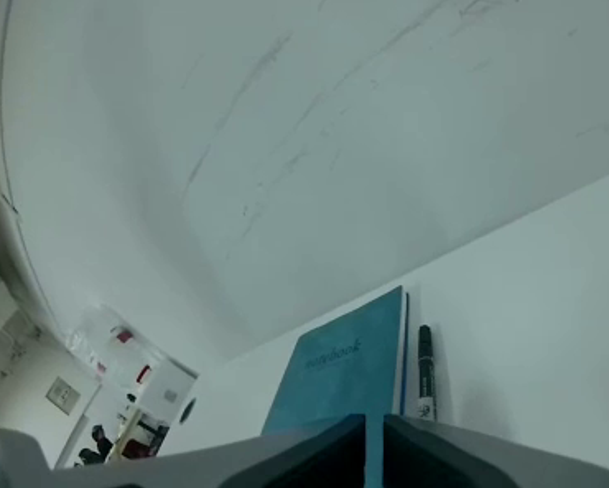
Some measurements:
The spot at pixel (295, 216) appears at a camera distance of 19 inches.
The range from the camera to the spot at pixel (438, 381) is 5 inches.
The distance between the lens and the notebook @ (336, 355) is 8 inches.
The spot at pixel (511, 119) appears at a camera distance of 10 inches.
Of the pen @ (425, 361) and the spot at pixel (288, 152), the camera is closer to the pen @ (425, 361).
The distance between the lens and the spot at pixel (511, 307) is 4 inches.
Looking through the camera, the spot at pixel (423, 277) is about 8 inches away.
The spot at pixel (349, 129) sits 14 inches from the camera.
